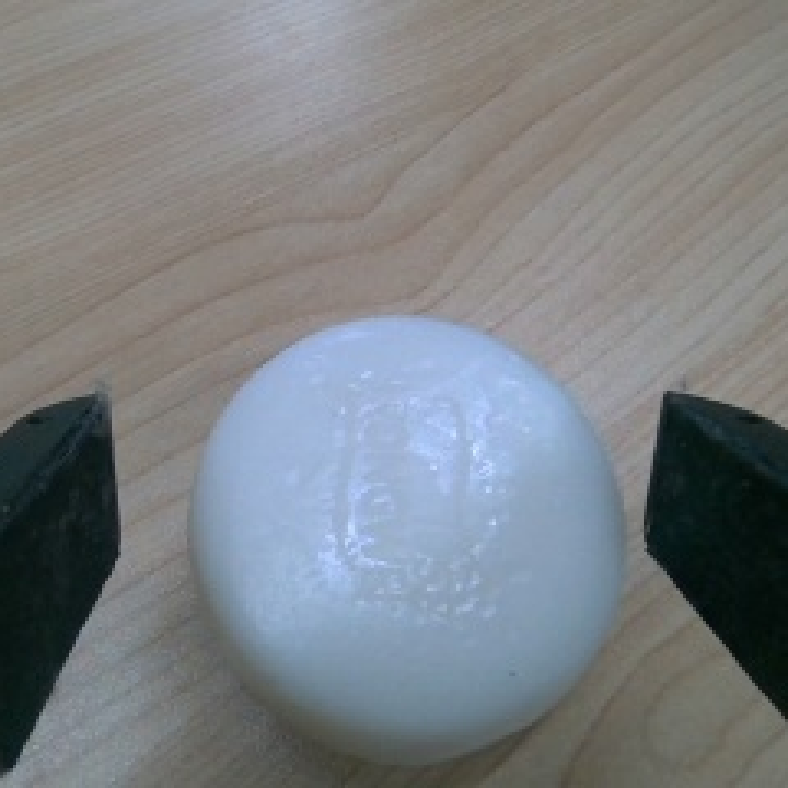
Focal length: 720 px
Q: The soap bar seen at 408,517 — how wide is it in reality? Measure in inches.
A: About 2.4 in
